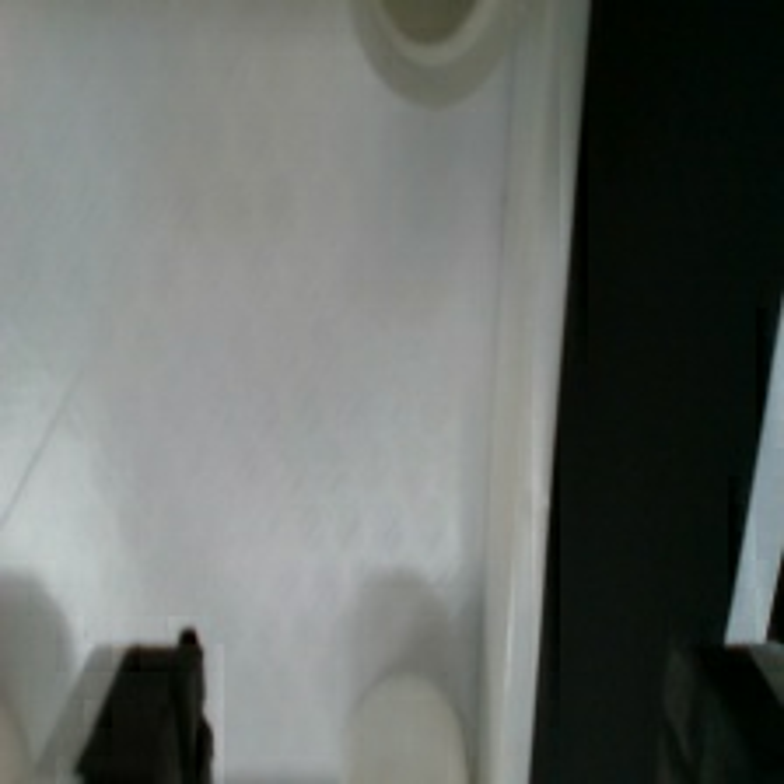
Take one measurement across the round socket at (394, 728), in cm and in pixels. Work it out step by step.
Actual span ≈ 2.8 cm
Edges: (351, 728), (460, 728)
Span in pixels = 460 - 351 = 109 px
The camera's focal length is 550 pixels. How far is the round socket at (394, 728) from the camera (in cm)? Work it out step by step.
Distance from the camera = focal length * actual span / span in pixels = 550 * 2.8 / 109 = 14.1 cm
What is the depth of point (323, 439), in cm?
13.2
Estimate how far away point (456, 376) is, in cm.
13.0
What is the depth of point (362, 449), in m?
0.13
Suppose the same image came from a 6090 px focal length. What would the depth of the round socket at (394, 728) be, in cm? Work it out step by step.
Distance from the camera = focal length * actual span / span in pixels = 6090 * 2.8 / 109 = 156.4 cm
